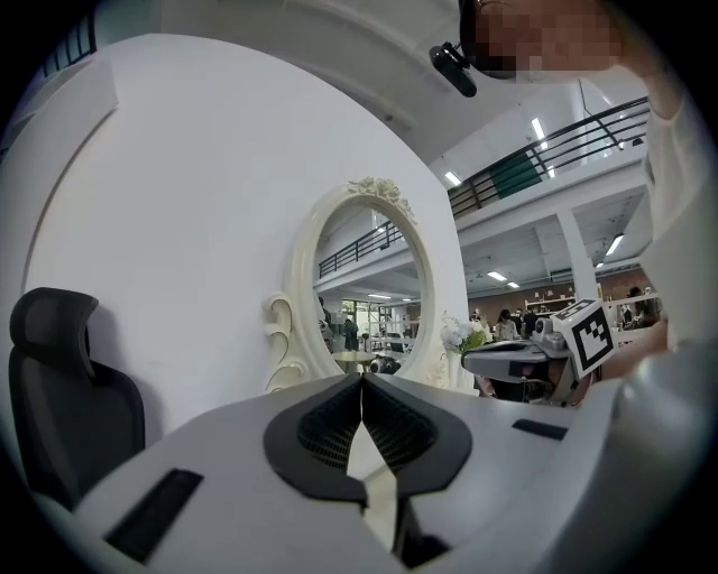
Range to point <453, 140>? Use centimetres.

303.6 cm from the camera.

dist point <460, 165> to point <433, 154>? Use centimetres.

Roughly 87.4 cm.

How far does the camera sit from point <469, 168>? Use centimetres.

Estimated at 362.0 cm.

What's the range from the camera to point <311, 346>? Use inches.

The camera is 12.6 in from point <311, 346>.

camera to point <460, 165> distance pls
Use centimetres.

Looks like 363.0 cm.

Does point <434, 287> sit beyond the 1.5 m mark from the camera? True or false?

False.

